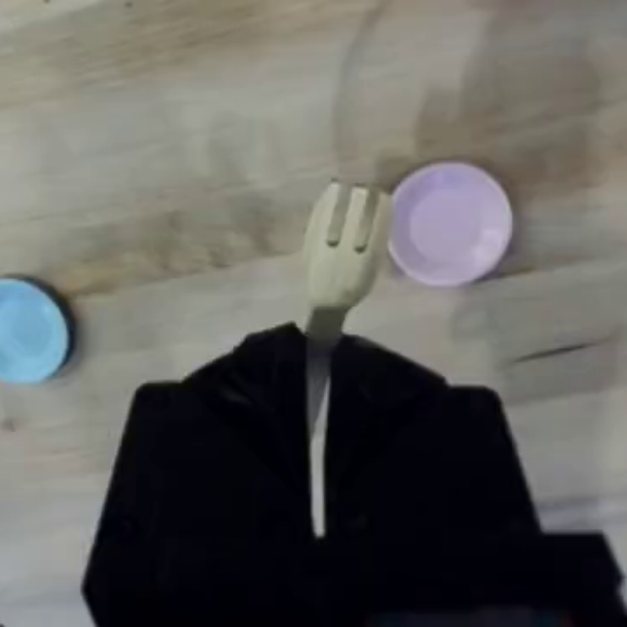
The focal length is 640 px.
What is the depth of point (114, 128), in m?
0.42
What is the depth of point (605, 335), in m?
0.42
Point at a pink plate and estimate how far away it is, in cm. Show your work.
Position in the image: (451, 211)
Edge pixels: (450, 162), (450, 284)
Size in the image = 284 - 162 = 122 px
Physical size ~ 7.7 cm
Depth = focal length * physical size / size in the image = 640 * 7.7 / 122 = 40.4 cm
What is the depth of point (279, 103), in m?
0.41
